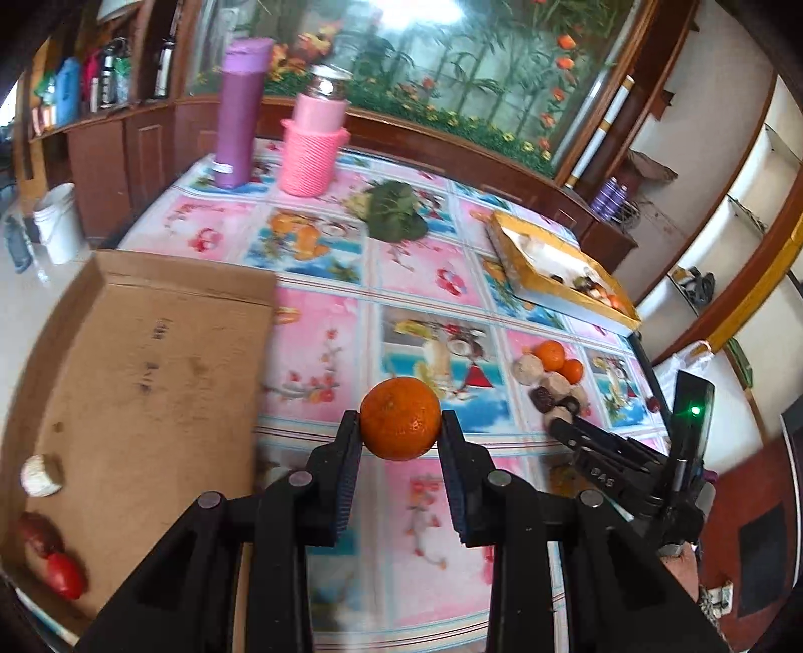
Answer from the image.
Is the purple bottle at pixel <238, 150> at a larger or smaller distance from the camera than the cardboard box at pixel <140, 384>? Choose farther or closer.
A. closer
B. farther
Answer:
B
Imagine someone sliding the orange at pixel <400, 413> over to the yellow-rimmed tray at pixel <531, 287>. Right or left, in the image?
A. left
B. right
Answer:
B
Assess: is the orange at pixel <400, 413> too wide for a finger spread of 5 cm?
A. Yes
B. No
Answer:
B
For the orange at pixel <400, 413>, the stationary target, which direction must the purple bottle be moved horizontally in the image?
A. right
B. left
Answer:
A
Which way, left or right, should the orange at pixel <400, 413> be dragged across the image to reach the cardboard box at pixel <140, 384>?
A. left
B. right
Answer:
A
In this wrist-camera image, is the cardboard box at pixel <140, 384> farther from the camera than the orange at pixel <400, 413> or closer to it?
A. closer
B. farther
Answer:
B
Does the yellow-rimmed tray at pixel <531, 287> have to move farther from or closer to the camera to get to the orange at pixel <400, 413>?
A. closer
B. farther
Answer:
A
